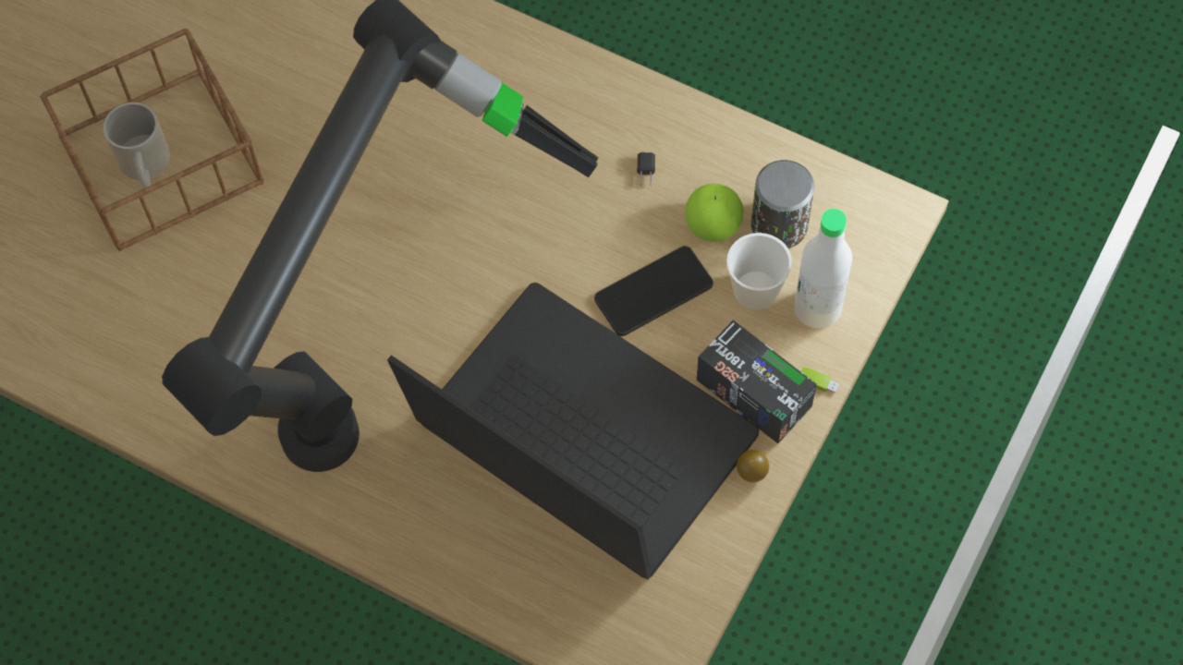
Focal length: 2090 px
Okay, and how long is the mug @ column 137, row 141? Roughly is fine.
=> It measures roughly 0.1 m.
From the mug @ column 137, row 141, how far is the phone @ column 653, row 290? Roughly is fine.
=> It's about 0.7 m.
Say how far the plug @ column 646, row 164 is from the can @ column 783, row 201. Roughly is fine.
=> Estimated: 0.2 m.
